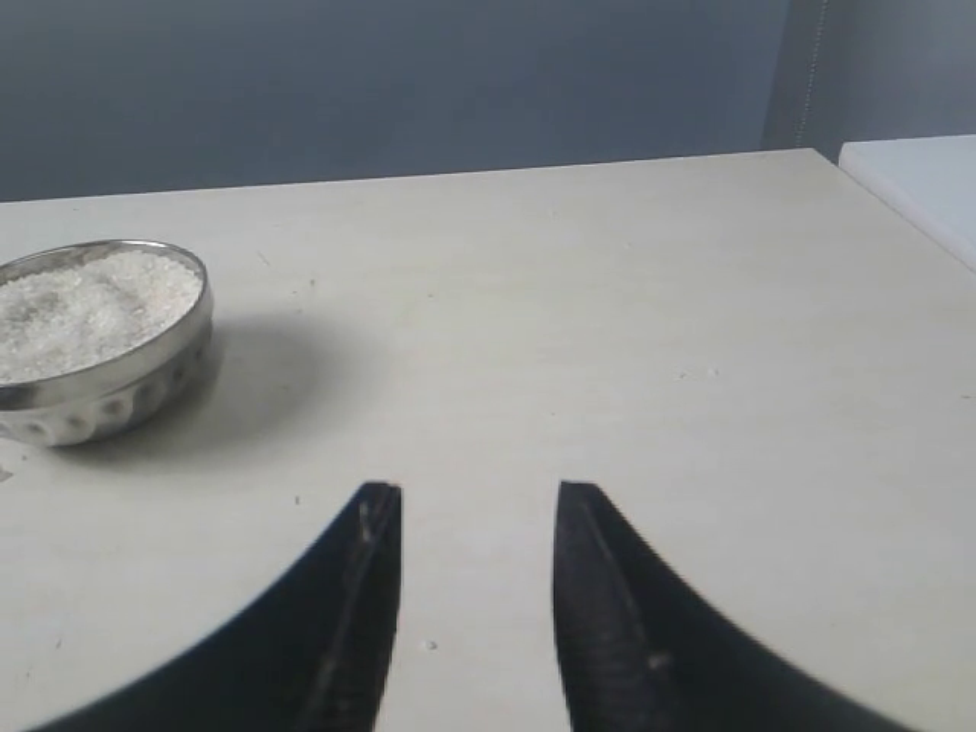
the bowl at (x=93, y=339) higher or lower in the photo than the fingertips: Higher.
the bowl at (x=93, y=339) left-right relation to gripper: Left.
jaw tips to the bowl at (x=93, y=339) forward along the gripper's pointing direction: 0.25 metres.
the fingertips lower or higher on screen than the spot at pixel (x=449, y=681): Higher.
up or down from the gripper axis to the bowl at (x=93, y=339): Down.
